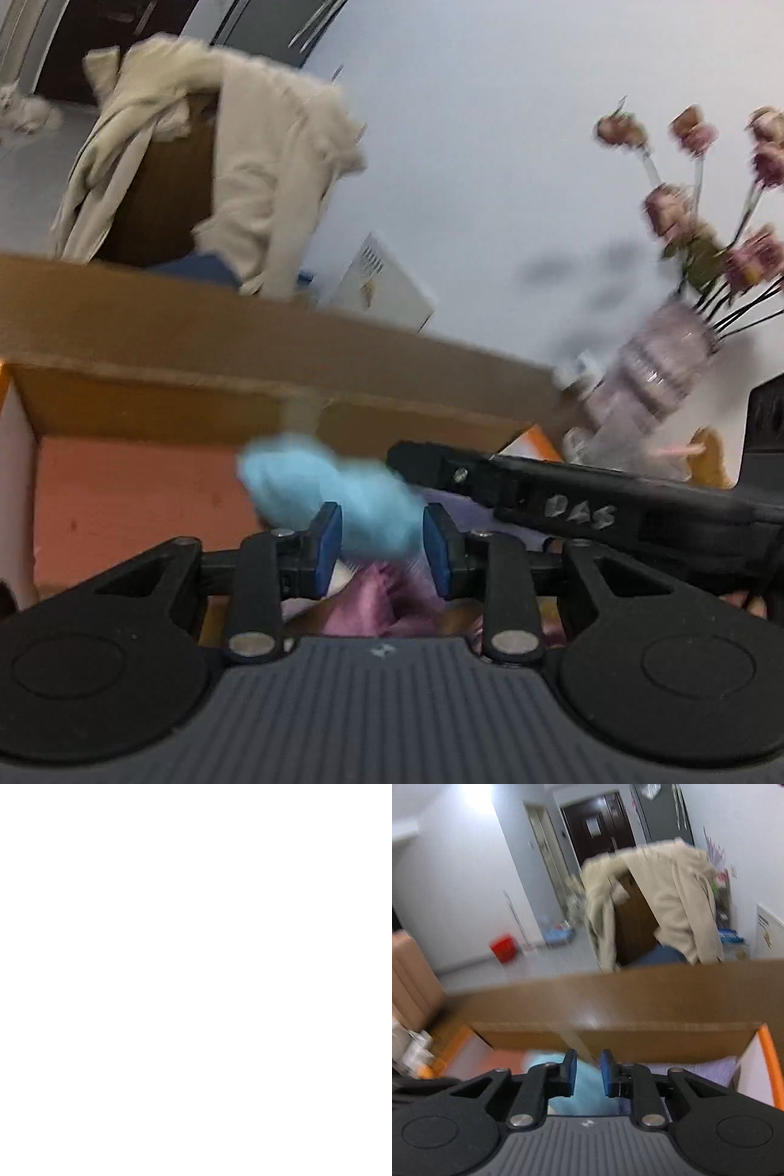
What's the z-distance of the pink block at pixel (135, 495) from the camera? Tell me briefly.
15.9 cm from the camera.

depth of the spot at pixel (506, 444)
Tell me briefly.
32.0 cm.

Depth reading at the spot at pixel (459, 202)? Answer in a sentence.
It's about 108.0 cm away.

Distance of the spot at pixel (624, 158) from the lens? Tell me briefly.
Approximately 72.8 cm.

